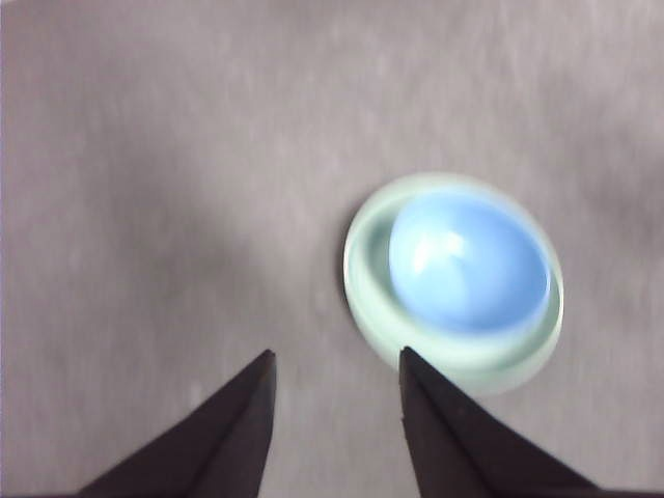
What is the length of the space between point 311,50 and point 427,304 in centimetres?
32.4

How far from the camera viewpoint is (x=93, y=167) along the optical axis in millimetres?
437

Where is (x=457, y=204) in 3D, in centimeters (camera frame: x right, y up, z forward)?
(10.8, 4.1, 43.3)

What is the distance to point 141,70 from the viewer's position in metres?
0.495

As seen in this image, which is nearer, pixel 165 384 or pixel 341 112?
pixel 165 384

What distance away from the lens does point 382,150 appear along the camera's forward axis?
49.8 centimetres

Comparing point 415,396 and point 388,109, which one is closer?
point 415,396

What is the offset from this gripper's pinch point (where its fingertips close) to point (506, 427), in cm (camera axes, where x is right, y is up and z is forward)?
(2.8, -0.2, -4.1)

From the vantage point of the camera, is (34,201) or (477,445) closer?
(477,445)

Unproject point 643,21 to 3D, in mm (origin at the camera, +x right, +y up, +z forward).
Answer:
(436, 328, 674)

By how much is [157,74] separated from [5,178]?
0.177m

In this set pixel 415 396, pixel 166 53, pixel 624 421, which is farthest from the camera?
pixel 166 53

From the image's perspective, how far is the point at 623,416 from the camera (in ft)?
1.357

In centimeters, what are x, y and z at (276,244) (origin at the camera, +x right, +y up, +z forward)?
(-5.8, 0.5, 43.3)

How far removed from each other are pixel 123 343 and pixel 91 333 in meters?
0.026

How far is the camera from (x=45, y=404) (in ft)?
1.145

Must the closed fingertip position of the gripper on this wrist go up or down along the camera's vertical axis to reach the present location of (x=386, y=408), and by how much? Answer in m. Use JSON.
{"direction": "down", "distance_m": 0.100}

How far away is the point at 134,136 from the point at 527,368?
16.77 inches

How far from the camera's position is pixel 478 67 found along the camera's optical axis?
576 millimetres

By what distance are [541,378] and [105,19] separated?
576 millimetres

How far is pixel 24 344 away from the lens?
36.4cm

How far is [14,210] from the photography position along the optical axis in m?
0.408

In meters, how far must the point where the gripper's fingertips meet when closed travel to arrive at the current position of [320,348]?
0.280

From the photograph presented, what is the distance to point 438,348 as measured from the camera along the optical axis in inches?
16.21

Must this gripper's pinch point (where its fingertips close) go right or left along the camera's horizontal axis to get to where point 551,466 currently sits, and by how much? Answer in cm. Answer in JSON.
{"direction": "right", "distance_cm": 3.1}

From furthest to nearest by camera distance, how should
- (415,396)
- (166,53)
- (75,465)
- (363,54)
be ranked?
1. (363,54)
2. (166,53)
3. (75,465)
4. (415,396)

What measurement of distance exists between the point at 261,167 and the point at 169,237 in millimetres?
112
